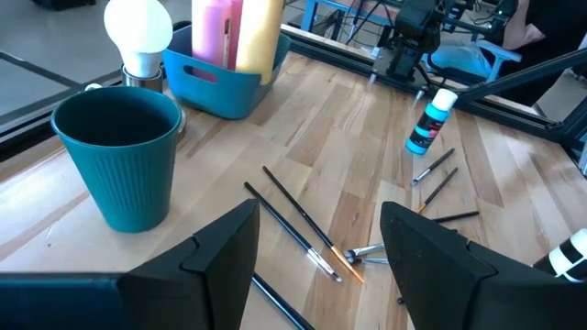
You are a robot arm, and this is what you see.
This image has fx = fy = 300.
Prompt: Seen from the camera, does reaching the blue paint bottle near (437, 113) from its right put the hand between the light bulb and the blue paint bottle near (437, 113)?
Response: no

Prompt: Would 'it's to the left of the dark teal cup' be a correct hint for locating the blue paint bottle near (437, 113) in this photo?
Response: no

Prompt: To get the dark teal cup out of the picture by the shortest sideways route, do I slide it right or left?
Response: left

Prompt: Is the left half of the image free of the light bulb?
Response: no

